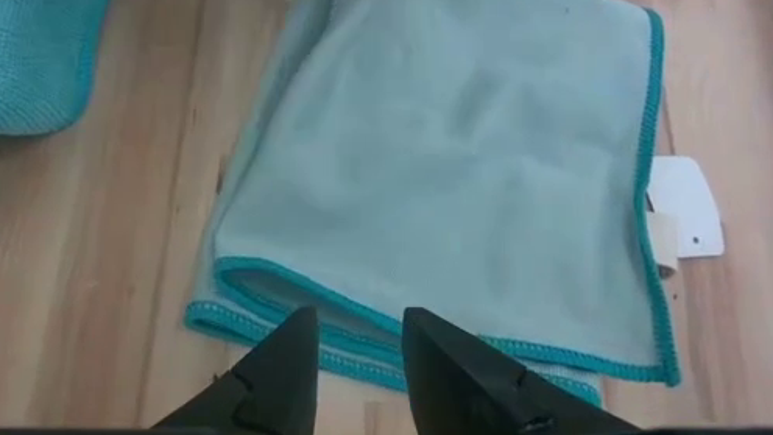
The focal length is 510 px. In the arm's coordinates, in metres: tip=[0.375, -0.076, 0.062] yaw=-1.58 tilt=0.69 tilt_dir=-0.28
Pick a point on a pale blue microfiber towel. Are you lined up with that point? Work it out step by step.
Pale blue microfiber towel: pixel (437, 181)
Spot straight below the gripper: (295, 352)
Offset right in the picture ≈ 0.058 m
Offset up in the picture ≈ 0.071 m
Picture right, in the arm's axes = (cos(yaw), sin(yaw)) = (cos(-1.58), sin(-1.58)) = (-0.009, -1.000)
Picture up, in the arm's axes = (-sin(yaw), cos(yaw)) = (1.000, -0.009)
Move = offset right × picture right + offset up × picture up = 0.058 × (-0.009, -1.000) + 0.071 × (1.000, -0.009) = (0.070, -0.059) m
New position = tip + move = (0.375, -0.076) + (0.070, -0.059) = (0.445, -0.135) m
Length of the move = √(0.070² + (-0.059)²) = 0.092 m
Lined up (within 0.02 m)? 0.092 ≥ 0.02, so no
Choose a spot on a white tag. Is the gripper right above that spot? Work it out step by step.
White tag: pixel (678, 190)
Spot straight below the gripper: (295, 352)
Offset right in the picture ≈ 0.182 m
Offset up in the picture ≈ 0.078 m
Picture right, in the arm's axes = (cos(yaw), sin(yaw)) = (cos(-1.58), sin(-1.58)) = (-0.009, -1.000)
Picture up, in the arm's axes = (-sin(yaw), cos(yaw)) = (1.000, -0.009)
Move = offset right × picture right + offset up × picture up = 0.182 × (-0.009, -1.000) + 0.078 × (1.000, -0.009) = (0.076, -0.183) m
New position = tip + move = (0.375, -0.076) + (0.076, -0.183) = (0.451, -0.259) m
Length of the move = √(0.076² + (-0.183)²) = 0.198 m
Lined up (within 0.02 m)? 0.198 ≥ 0.02, so no
